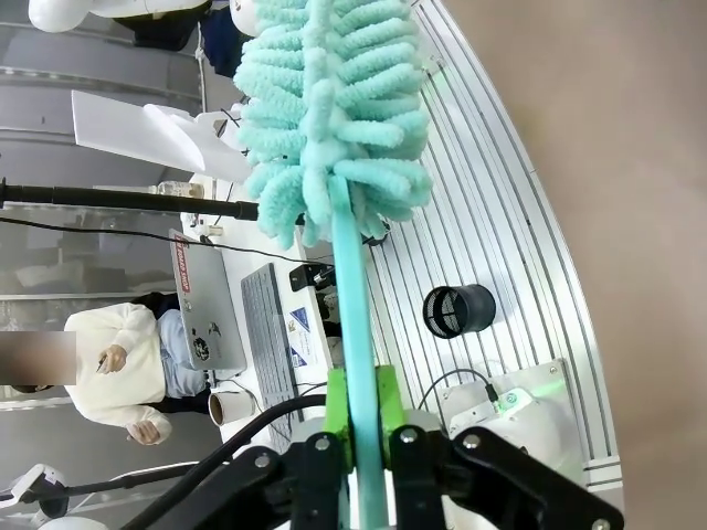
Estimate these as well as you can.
Depth to the spot at pixel (x=528, y=233), please.
A) 22.4 inches
B) 6.8 inches
C) 12.3 inches
D) 40.7 inches
A

Checking: how far is the spot at pixel (x=178, y=72) from my camera right now?
A) 229.0 inches
B) 117.4 inches
B

Distance from the spot at pixel (x=336, y=61) to the spot at pixel (x=637, y=195)?
A) 15.0 inches
B) 26.5 inches
A

What distance separates the spot at pixel (x=637, y=195) from the camera?
A) 7.3 inches
B) 3.9 inches
C) 25.7 inches
D) 13.7 inches
D

Measure how far the spot at pixel (x=147, y=171) and the spot at pixel (x=178, y=72) are from each other.
A) 40.6 inches
B) 18.7 inches
C) 4.0 inches
D) 8.6 inches
A

How far back from the lens is the spot at pixel (x=27, y=190)?
A) 45.3 inches
B) 12.3 inches
C) 23.6 inches
B

How far does the camera sit from the spot at pixel (x=676, y=283)?
A) 12.3 inches
B) 25.1 inches
A

Check whether the distance from the camera to the spot at pixel (x=336, y=61) exceeds 3.4 inches.
A) No
B) Yes
B

